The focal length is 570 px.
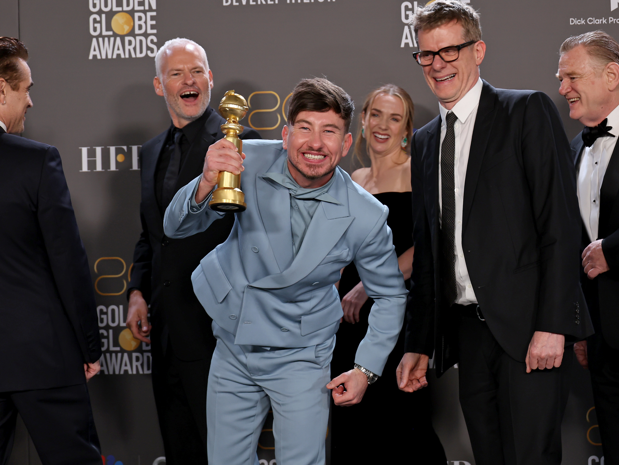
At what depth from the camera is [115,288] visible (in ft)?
13.6

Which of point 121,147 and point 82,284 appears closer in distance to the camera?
point 82,284

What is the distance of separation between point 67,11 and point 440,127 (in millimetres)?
3041

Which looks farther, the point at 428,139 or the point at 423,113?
the point at 423,113

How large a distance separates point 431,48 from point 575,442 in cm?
290

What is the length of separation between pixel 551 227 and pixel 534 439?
2.61 feet

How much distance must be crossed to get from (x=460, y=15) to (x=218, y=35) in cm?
212

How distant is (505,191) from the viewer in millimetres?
2179

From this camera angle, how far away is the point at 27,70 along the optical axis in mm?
2585

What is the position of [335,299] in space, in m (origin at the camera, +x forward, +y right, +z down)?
(2.46, 0.11, 0.29)

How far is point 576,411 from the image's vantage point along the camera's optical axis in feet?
12.4

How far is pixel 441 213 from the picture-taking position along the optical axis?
2.42m

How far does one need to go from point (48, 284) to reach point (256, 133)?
4.70 feet

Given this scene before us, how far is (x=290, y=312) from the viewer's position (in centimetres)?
227

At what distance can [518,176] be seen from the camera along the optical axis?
2.18 meters

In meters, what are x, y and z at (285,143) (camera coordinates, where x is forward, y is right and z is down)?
(2.41, -0.10, -0.38)

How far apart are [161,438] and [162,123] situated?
7.39 feet

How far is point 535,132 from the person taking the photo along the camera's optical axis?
7.04ft

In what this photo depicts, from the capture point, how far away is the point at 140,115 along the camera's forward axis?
13.3 ft

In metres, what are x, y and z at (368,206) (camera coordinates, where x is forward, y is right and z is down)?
(2.38, 0.25, -0.11)

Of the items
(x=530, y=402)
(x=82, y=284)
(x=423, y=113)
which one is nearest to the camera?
(x=530, y=402)

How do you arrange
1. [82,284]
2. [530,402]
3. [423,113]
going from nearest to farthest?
[530,402] < [82,284] < [423,113]
